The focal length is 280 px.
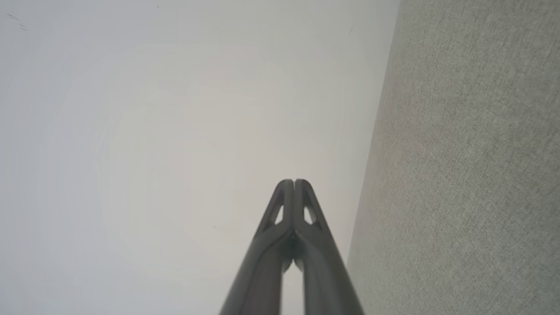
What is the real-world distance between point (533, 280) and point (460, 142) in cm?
9.0

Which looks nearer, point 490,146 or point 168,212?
point 490,146

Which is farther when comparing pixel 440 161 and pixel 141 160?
pixel 141 160

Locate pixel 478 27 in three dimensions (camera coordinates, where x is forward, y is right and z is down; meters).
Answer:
(0.169, 0.128, -0.084)

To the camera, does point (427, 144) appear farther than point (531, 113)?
Yes

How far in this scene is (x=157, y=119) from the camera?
0.55m

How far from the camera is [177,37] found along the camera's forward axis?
48.8cm

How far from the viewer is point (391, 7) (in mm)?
481

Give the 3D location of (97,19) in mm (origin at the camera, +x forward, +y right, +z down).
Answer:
(468, -312, -235)

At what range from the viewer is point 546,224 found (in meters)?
0.13

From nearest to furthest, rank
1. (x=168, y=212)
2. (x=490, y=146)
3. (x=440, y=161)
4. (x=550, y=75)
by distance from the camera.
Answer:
1. (x=550, y=75)
2. (x=490, y=146)
3. (x=440, y=161)
4. (x=168, y=212)

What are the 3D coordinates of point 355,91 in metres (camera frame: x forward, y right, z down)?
(0.539, 0.148, -0.129)

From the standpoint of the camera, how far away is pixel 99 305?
2.498ft

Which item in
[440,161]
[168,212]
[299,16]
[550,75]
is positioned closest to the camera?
[550,75]

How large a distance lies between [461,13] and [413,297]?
0.25 metres

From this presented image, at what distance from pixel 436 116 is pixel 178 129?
0.47 m

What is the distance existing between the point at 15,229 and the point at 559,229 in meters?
0.90

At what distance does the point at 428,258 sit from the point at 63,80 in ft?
2.07

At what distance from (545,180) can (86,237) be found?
2.636ft

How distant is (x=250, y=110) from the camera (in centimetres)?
54.6

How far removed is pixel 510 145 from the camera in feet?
0.49

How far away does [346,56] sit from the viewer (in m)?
0.51

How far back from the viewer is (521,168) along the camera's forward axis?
0.467 feet
